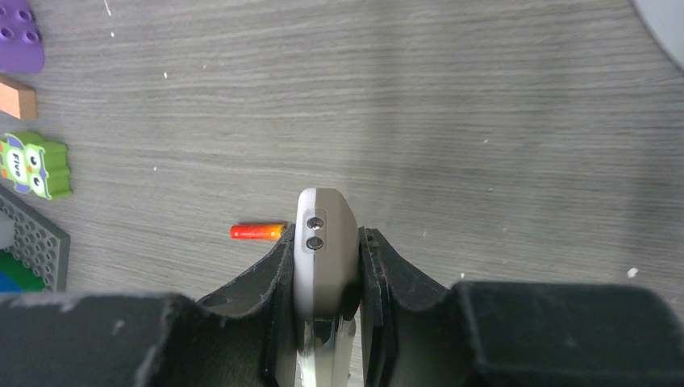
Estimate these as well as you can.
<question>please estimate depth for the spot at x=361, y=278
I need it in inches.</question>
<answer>about 4.4 inches</answer>
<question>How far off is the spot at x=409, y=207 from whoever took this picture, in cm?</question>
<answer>about 20.5 centimetres</answer>
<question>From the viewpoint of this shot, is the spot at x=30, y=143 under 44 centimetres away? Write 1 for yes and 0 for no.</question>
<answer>1</answer>
